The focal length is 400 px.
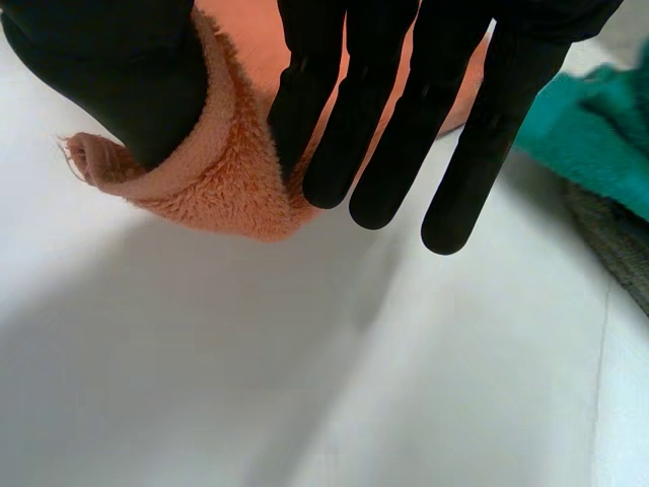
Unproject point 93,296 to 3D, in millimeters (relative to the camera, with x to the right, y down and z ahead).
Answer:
(-87, 22, 152)

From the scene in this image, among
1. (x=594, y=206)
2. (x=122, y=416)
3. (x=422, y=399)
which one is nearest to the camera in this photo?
(x=122, y=416)

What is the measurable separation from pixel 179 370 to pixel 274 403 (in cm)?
3.9

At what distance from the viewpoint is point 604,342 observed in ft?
0.792

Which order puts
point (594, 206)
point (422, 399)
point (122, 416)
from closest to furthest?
point (122, 416), point (422, 399), point (594, 206)

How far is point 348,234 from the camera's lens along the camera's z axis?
19.9 cm

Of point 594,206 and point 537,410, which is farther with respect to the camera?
point 594,206

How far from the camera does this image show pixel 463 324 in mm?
205

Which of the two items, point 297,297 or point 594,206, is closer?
point 297,297

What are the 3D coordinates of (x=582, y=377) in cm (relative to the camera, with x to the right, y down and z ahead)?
(14.8, 7.8, 22.4)

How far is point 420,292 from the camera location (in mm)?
202

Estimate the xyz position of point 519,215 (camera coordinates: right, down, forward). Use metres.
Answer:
(0.127, -0.016, 0.253)

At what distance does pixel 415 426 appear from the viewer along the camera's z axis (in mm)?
177

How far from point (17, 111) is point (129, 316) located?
0.098m

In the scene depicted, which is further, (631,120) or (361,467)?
(631,120)

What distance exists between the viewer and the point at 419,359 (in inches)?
7.41

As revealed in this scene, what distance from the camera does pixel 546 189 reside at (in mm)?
274

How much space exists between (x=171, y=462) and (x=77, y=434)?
34 mm

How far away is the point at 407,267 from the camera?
205mm

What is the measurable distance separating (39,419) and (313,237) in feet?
0.411

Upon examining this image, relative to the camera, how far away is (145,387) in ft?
0.489

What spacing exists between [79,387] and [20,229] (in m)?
0.064

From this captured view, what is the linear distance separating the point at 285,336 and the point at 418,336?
0.066 meters
